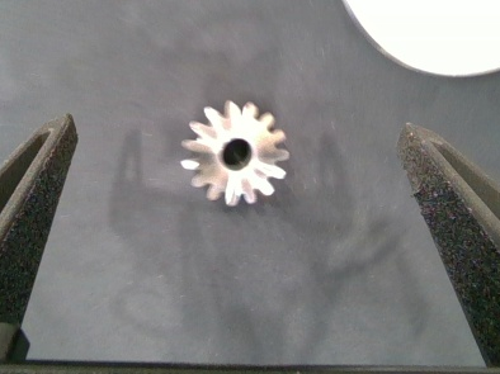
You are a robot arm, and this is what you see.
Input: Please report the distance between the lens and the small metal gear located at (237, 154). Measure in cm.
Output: I'd estimate 20.4 cm.
